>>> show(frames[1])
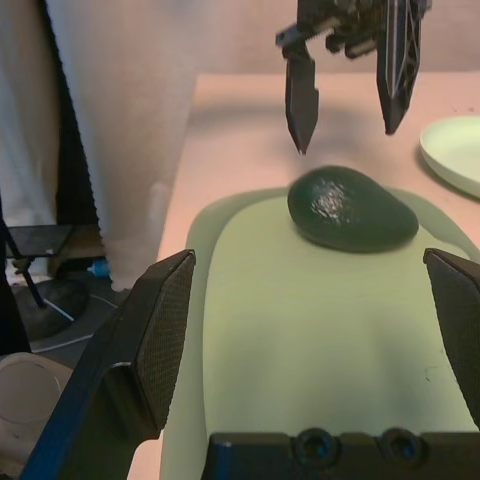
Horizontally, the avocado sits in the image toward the right.
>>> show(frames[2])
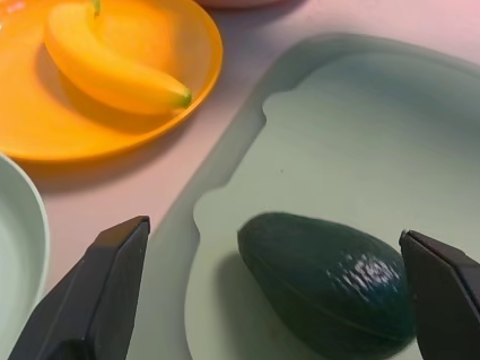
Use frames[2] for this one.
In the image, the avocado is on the right.
